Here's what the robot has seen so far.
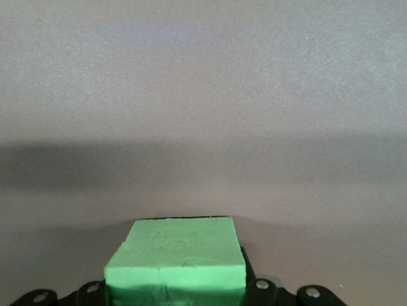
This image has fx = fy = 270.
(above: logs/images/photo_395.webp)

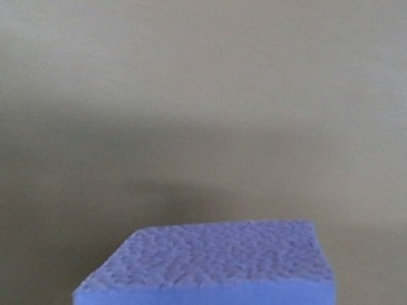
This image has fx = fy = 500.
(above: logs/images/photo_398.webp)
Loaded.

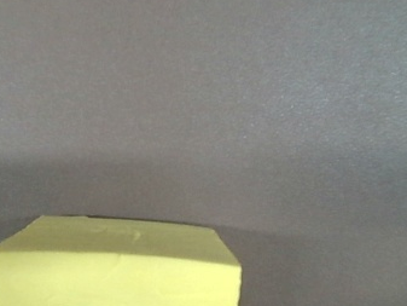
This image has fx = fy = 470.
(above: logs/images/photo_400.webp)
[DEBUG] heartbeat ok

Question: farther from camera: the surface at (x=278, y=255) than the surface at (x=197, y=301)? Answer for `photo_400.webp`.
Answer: yes

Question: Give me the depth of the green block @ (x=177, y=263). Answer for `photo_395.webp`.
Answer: The camera is 10.7 cm from the green block @ (x=177, y=263).

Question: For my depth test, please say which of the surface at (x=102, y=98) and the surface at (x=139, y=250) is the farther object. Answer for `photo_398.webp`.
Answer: I'd go with the surface at (x=102, y=98).

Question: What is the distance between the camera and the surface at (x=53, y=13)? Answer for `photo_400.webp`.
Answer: That's 17.1 cm.

